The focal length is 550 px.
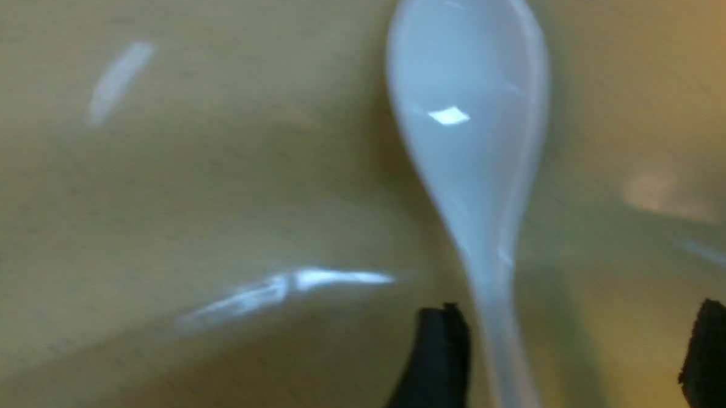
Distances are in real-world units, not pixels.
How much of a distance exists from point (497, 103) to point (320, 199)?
0.183ft

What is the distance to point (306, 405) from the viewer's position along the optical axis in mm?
163

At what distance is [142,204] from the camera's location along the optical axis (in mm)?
148

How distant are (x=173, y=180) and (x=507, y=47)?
93mm

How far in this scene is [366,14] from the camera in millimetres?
146

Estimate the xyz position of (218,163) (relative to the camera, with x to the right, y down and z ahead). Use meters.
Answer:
(-0.039, -0.011, 0.152)

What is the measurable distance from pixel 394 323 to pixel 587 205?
0.214 feet

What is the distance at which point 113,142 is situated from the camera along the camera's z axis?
0.14 meters

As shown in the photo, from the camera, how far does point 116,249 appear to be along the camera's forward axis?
0.489 feet

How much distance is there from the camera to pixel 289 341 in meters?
0.16

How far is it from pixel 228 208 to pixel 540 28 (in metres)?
0.10

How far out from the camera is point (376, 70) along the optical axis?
0.15m

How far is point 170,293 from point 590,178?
0.12m

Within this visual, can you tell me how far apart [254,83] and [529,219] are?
88mm

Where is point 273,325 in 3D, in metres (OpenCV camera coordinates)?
(-0.025, 0.035, 0.158)

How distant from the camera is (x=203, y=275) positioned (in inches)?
6.04

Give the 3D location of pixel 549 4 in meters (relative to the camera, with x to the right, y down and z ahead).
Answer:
(0.048, -0.051, 0.142)

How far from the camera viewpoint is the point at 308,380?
0.530 ft
